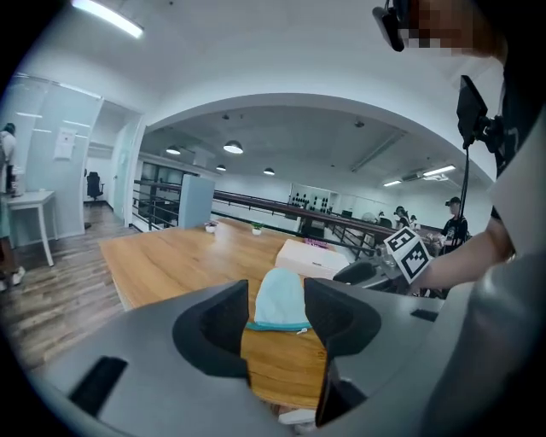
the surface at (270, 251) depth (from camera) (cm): 66.9
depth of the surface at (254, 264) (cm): 51.3
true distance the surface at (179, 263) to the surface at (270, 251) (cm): 42.4
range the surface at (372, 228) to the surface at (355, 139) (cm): 372.5
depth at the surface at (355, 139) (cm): 321.7
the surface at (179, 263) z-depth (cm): 38.2
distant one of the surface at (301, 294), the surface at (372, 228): surface at (372, 228)
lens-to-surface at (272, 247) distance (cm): 73.4
